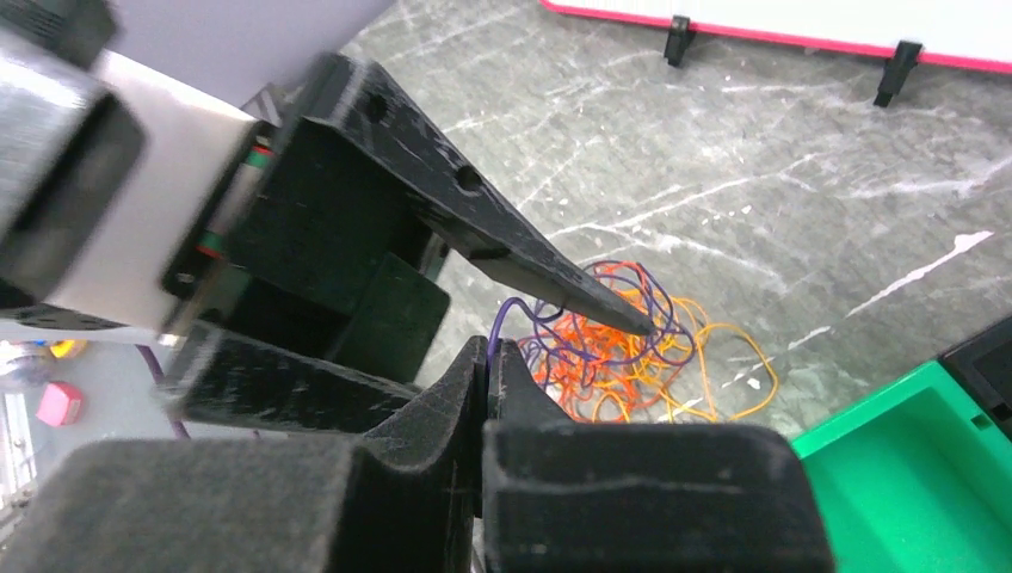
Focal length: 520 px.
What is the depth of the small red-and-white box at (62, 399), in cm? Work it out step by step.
Actual size ~ 5.0 cm
Opposite edges: (53, 425), (68, 383)
Size in pixels = sqrt((68 - 53)**2 + (425 - 383)**2) = 45 px
Depth = focal length * actual size / size in pixels = 520 * 5.0 / 45 = 57.8 cm
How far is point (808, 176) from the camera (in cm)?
37.7
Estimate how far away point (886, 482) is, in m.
0.328
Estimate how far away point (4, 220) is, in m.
0.081
